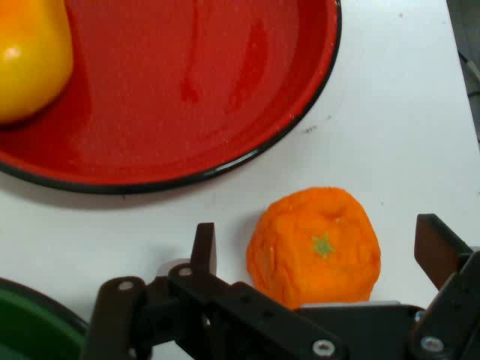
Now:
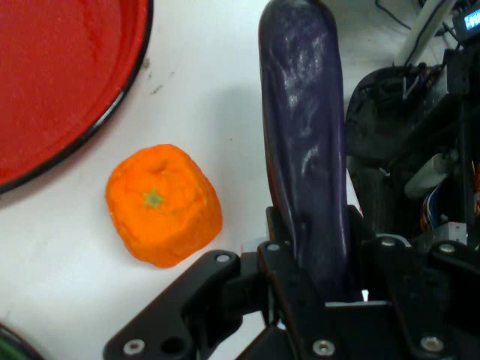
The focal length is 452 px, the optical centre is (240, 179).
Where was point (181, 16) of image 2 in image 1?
[348, 63]
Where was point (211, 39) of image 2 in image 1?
[376, 94]
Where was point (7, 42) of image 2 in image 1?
[167, 42]
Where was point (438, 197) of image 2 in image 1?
out of view
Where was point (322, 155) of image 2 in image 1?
out of view
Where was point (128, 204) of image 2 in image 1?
[294, 244]
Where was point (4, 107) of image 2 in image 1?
[151, 105]
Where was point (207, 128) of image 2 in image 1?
[357, 184]
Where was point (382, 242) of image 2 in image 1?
on the gripper
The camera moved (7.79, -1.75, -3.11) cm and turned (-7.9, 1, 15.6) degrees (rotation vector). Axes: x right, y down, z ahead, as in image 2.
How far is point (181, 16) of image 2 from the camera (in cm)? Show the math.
Same point in image 1: (348, 63)
Lens distortion: small
Corrected for the turn = (348, 63) rotated by (7.9, -1, -15.6) degrees = (300, -31)
Disparity in x = 300 - 181 = 119 px
Pixels from centre = 300 - 240 = 60 px
Depth = (focal length × move right - pixels from centre × move ahead) / disparity = (452 × 7.79 - 60 × (-3.11)) / 119 = (3521.08 - (-186.6)) / 119 = 3707.68 / 119 = 31.2 cm
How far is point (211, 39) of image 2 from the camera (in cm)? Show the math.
Same point in image 1: (376, 94)
Lens distortion: small
Corrected for the turn = (376, 94) rotated by (7.9, -1, -15.6) degrees = (336, -6)
Disparity in x = 336 - 211 = 125 px
Pixels from centre = 336 - 240 = 96 px
Depth = (focal length × move right - pixels from centre × move ahead) / disparity = (452 × 7.79 - 96 × (-3.11)) / 125 = (3521.08 - (-298.56)) / 125 = 3819.64 / 125 = 30.6 cm
